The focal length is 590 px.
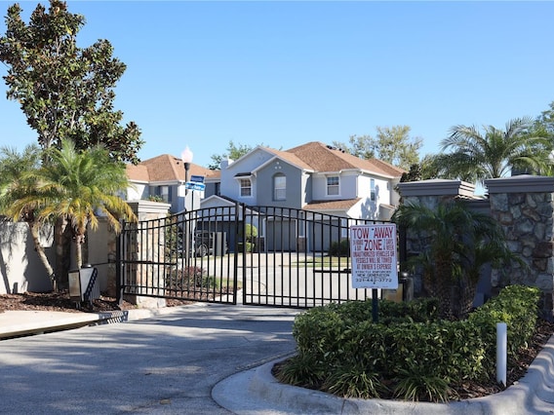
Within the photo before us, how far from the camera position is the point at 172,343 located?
31.2 feet

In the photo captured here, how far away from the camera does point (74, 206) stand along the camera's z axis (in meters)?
12.6

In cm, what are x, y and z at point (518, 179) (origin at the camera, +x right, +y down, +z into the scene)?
(404, -46, 982)

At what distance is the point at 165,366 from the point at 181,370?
34cm

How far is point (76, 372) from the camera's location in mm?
7489

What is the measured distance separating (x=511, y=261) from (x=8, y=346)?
8.36 metres

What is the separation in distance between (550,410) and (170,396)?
152 inches

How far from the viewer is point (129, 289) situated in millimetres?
13801

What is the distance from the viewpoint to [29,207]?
506 inches

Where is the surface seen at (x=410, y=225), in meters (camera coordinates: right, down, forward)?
(2.16, 0.29, 9.56)

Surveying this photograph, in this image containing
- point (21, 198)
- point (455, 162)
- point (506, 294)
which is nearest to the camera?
point (506, 294)

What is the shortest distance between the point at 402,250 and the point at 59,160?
7705 millimetres

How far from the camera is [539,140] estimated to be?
26164 mm

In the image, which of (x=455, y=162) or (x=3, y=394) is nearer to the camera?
(x=3, y=394)

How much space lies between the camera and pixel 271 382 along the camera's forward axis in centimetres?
616

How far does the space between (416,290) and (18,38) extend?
38.5 feet

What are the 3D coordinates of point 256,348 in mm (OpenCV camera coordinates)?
(-322, 2164, 9032)

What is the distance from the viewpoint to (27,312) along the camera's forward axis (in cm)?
1238

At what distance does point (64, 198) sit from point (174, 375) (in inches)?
267

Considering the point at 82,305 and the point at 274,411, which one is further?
the point at 82,305

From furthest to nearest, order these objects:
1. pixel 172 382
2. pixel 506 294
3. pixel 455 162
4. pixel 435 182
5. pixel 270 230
pixel 270 230 → pixel 455 162 → pixel 435 182 → pixel 506 294 → pixel 172 382

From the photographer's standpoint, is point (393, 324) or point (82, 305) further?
point (82, 305)

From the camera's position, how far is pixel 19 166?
13.7m
